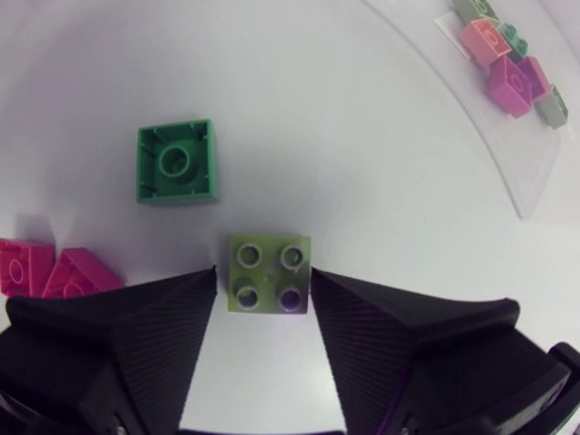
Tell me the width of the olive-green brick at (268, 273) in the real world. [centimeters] About 3.1 cm, judging by the image.
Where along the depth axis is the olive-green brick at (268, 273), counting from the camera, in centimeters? 10.2 cm.
